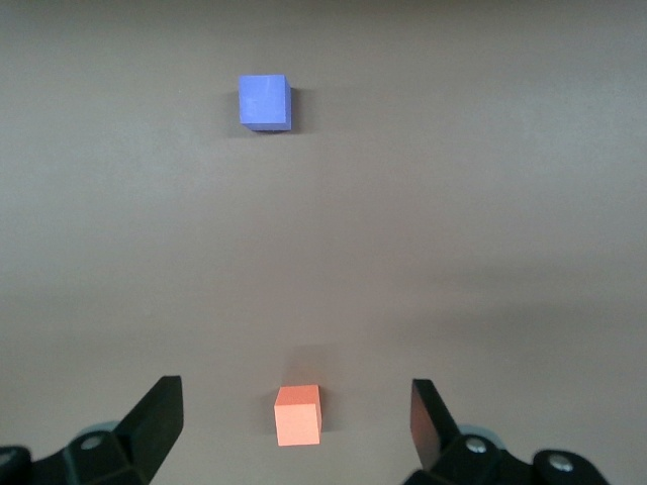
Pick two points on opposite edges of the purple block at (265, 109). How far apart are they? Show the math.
Physical span ≈ 7.2 cm
Endpoints: (265, 75), (265, 131)
Span in pixels = 131 − 75 = 56 px
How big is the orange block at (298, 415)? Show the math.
Physical span ≈ 8.4 cm
Endpoints: (296, 385), (300, 444)
Span in pixels = √((300 − 296)² + (444 − 385)²) = 59 px
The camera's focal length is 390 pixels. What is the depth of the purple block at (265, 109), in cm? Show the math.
Distance from the camera = focal length × physical span / span in pixels = 390 × 7.2 / 56 = 50.1 cm
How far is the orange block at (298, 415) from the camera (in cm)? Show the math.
Distance from the camera = focal length × physical span / span in pixels = 390 × 8.4 / 59 = 55.5 cm
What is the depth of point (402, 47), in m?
0.54
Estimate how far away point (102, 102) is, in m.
0.56
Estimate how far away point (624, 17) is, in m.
0.53
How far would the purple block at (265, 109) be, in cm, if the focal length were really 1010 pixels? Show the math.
Distance from the camera = focal length × physical span / span in pixels = 1010 × 7.2 / 56 = 129.9 cm
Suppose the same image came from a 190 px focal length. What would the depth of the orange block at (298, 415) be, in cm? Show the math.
Distance from the camera = focal length × physical span / span in pixels = 190 × 8.4 / 59 = 27.1 cm
